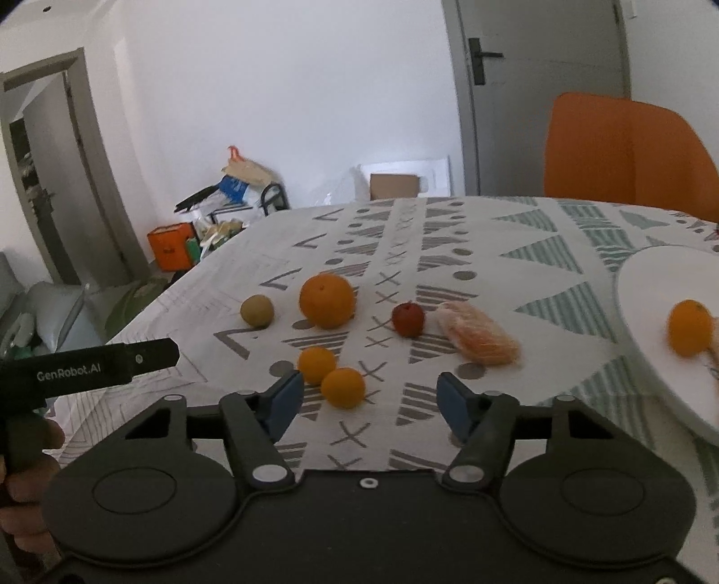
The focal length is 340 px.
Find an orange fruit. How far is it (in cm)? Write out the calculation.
Position in the image: (326, 294)
Edges: (316, 275), (337, 327)
Apparent size = sqrt((337 - 316)^2 + (327 - 275)^2) = 56 px
Physical size: about 4.0 cm
Depth = focal length * physical size / apparent size = 340 * 4.0 / 56 = 24.3 cm
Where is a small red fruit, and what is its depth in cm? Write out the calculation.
Position in the image: (408, 317)
Edges: (408, 302), (408, 337)
Apparent size = 337 - 302 = 35 px
Physical size: about 2.4 cm
Depth = focal length * physical size / apparent size = 340 * 2.4 / 35 = 23.3 cm
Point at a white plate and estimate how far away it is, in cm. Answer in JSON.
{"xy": [637, 285], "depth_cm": 18.0}
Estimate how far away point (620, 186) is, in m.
0.526
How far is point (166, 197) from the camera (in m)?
2.083
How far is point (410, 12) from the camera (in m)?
1.112
